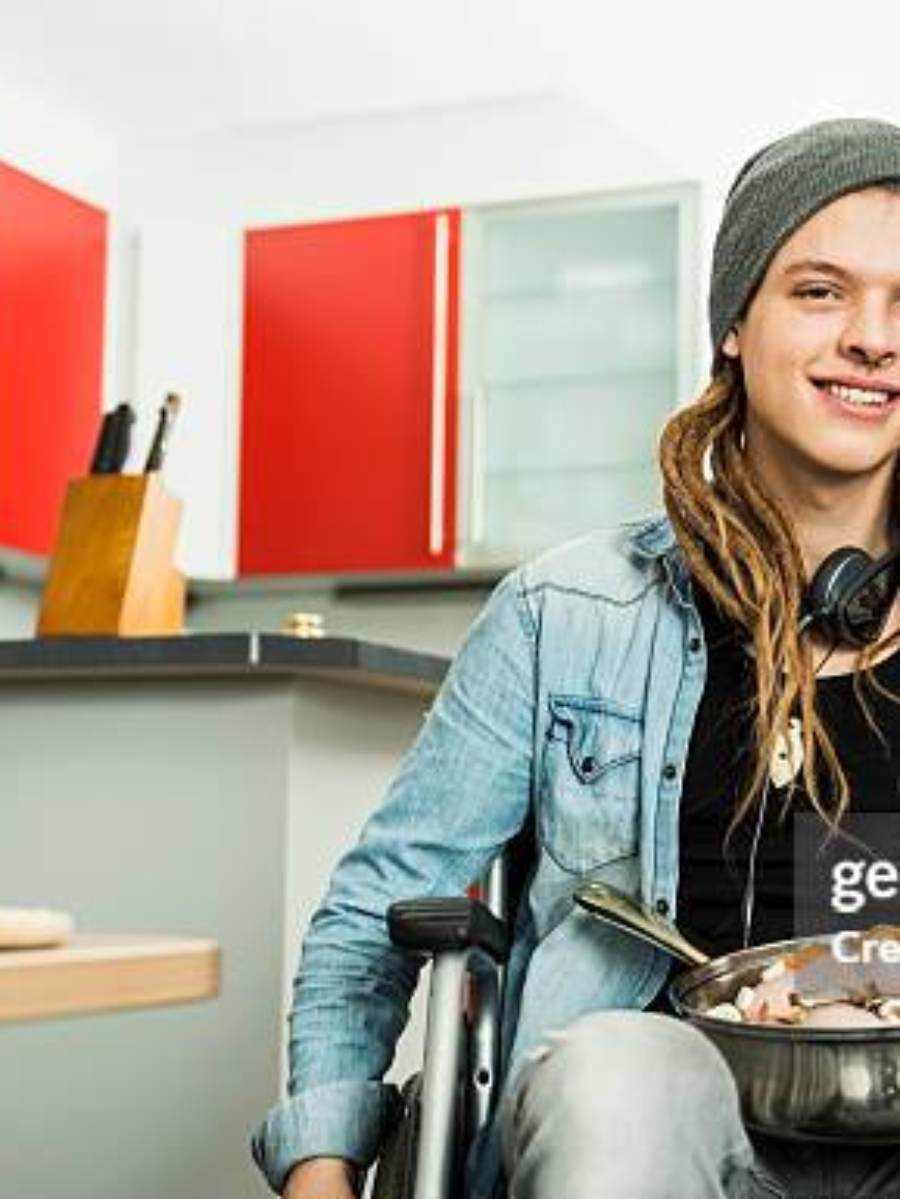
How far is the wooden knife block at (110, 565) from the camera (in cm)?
274.4
